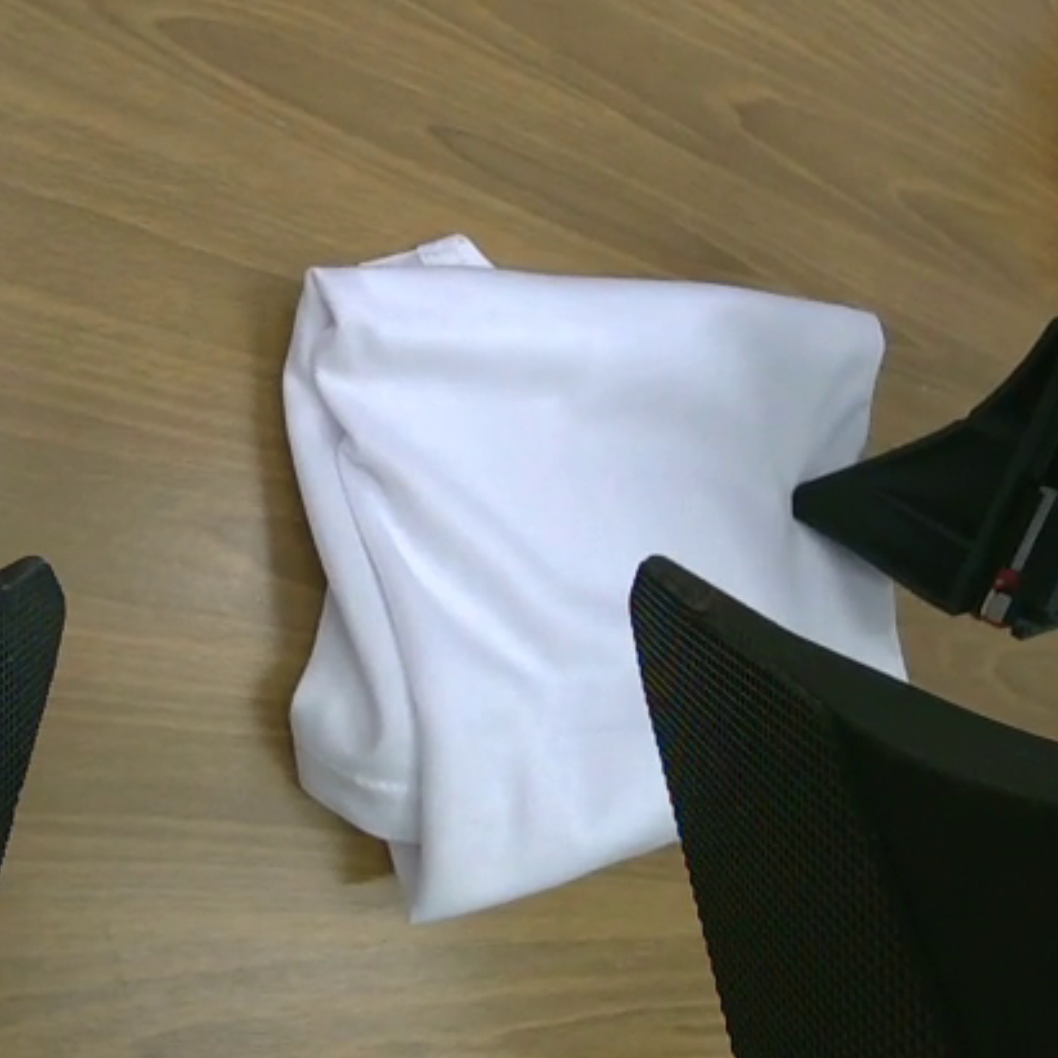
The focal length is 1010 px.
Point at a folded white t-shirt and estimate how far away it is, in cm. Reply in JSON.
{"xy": [580, 523], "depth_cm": 31.7}
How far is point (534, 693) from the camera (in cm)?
29.2
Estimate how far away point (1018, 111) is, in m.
0.532
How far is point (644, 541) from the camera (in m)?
0.330
